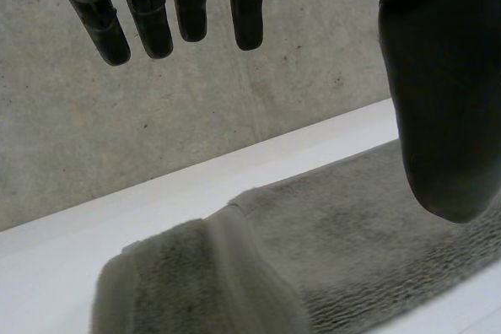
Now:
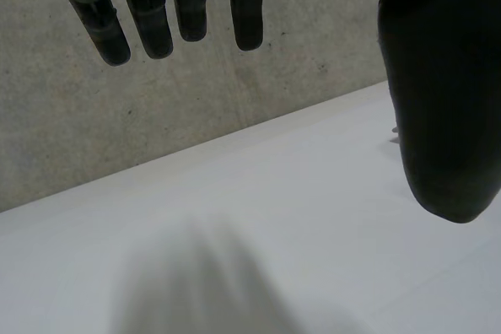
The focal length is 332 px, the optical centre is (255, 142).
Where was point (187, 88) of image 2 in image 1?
[203, 101]
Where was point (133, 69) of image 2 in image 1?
[150, 83]
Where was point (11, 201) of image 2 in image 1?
[27, 214]
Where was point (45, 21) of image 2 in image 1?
[65, 36]
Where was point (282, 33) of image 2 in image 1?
[298, 46]
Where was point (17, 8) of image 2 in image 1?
[38, 24]
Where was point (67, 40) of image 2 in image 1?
[86, 55]
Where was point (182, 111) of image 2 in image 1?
[197, 125]
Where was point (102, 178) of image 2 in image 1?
[117, 192]
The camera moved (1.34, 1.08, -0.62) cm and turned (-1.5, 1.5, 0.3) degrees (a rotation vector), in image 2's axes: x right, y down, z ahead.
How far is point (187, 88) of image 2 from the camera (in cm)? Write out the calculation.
Same point in image 1: (203, 101)
Lens distortion: small
Without the rotation = (203, 101) rotated by (1.5, -1.5, -0.3) degrees = (194, 92)
Disparity in x = 194 − 187 = 7 px, too small to triangulate
Depth by eye ≈ 64.7 cm
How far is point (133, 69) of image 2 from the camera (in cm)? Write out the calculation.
Same point in image 1: (150, 83)
Lens distortion: small
Without the rotation = (150, 83) rotated by (1.5, -1.5, -0.3) degrees = (139, 74)
Disparity in x = 139 − 133 = 6 px, too small to triangulate
Depth by eye ≈ 60.7 cm
